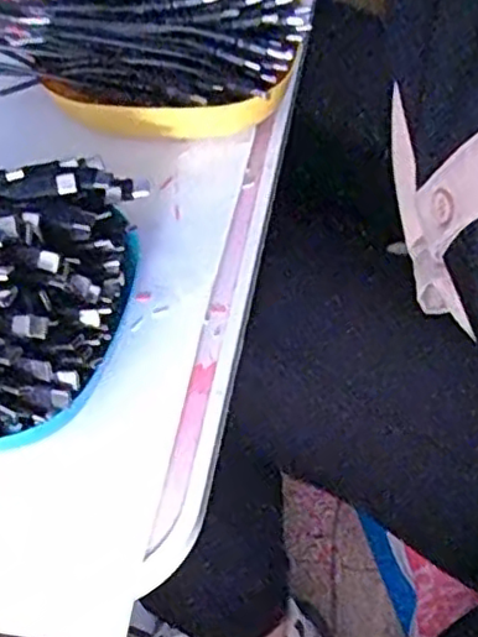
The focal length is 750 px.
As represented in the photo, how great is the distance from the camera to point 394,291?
0.494m

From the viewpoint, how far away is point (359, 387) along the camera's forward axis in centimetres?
47.8

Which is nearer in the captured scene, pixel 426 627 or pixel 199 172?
pixel 199 172

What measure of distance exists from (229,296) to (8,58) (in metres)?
0.177

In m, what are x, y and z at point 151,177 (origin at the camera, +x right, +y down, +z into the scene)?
(-0.045, -0.072, 0.414)

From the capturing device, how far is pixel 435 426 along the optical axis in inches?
17.27

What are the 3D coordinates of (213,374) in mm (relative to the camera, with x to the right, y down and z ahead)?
(-11, 26, 332)

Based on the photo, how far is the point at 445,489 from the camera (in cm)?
42.2

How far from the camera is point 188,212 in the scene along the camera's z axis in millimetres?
395

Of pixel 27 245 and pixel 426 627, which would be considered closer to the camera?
pixel 27 245

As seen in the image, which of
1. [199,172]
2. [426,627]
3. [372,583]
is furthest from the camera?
[372,583]

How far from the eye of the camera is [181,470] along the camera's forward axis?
304mm

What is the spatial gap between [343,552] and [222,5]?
588mm

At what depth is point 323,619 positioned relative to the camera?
0.759 meters

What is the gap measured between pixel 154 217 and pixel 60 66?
0.320 ft

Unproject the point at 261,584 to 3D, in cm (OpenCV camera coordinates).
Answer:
(2.2, 24.3, 65.4)

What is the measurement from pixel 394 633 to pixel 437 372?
1.334 feet

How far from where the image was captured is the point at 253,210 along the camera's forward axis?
0.394 metres

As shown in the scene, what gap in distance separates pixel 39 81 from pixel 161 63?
6.6 centimetres

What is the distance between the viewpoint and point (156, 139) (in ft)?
1.381

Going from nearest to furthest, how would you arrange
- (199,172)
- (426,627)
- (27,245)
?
(27,245) → (199,172) → (426,627)

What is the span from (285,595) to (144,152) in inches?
17.12
